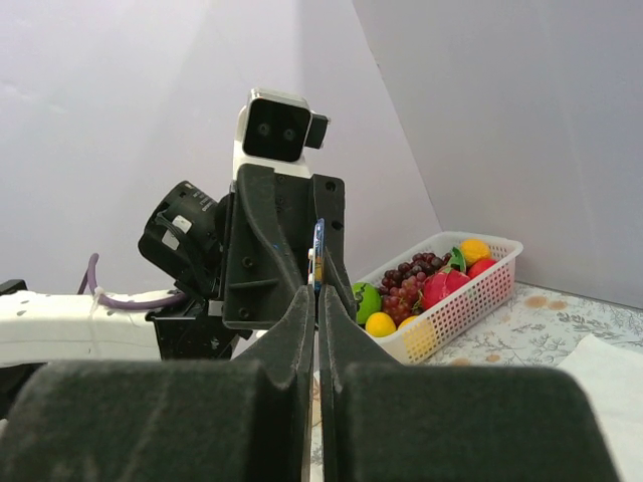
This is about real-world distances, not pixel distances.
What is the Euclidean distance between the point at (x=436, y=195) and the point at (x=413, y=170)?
roughly 8.1 centimeters

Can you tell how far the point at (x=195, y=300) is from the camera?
roughly 34.6 centimeters

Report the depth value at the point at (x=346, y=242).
roughly 90.5 centimeters

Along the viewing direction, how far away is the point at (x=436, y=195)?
roughly 94.1 centimeters

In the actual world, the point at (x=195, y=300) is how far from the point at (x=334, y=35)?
roughly 71.0 centimeters

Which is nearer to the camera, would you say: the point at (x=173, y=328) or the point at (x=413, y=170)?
the point at (x=173, y=328)

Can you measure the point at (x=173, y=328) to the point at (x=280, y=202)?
roughly 16.2 centimeters

